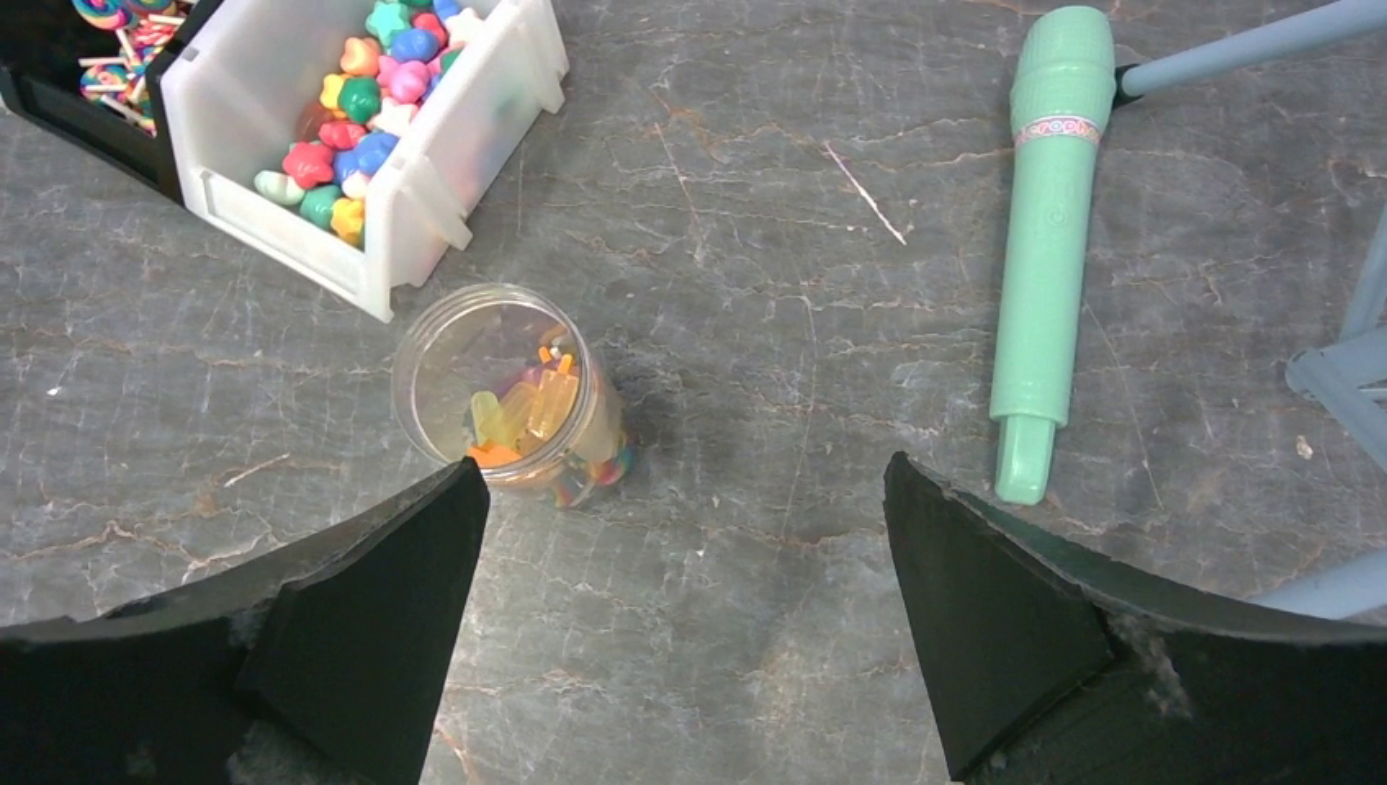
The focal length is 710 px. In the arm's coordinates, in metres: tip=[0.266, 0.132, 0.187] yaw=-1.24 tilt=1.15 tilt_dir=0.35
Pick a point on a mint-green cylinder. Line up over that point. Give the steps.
Mint-green cylinder: pixel (1067, 85)
Where the gripper would land: (706, 535)
Error right in the image ≈ 0.168 m
Error up in the image ≈ 0.197 m
Image right, in the arm's axes = (cos(yaw), sin(yaw)) = (cos(-1.24), sin(-1.24)) = (0.325, -0.946)
Image up, in the arm's axes = (-sin(yaw), cos(yaw)) = (0.946, 0.325)
Move = error right · image right + error up · image up = 0.168 · (0.325, -0.946) + 0.197 · (0.946, 0.325) = (0.241, -0.095) m
Goal = tip + move = (0.266, 0.132) + (0.241, -0.095) = (0.507, 0.037) m
Distance to move = √(0.241² + (-0.095)²) = 0.259 m
Lined up before moving (within 0.02 m)? 0.259 ≥ 0.02, so no
